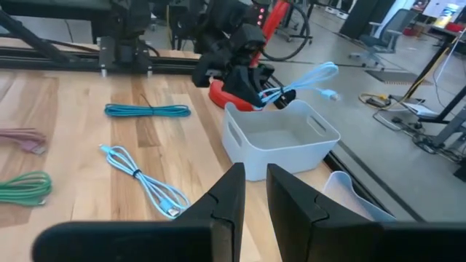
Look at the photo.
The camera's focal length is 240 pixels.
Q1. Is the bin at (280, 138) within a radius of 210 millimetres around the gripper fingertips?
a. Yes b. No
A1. b

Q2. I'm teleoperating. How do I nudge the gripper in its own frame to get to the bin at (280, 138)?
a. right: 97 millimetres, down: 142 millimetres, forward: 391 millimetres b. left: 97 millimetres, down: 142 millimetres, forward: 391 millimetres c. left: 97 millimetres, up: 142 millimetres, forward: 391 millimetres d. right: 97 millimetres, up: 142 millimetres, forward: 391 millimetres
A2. a

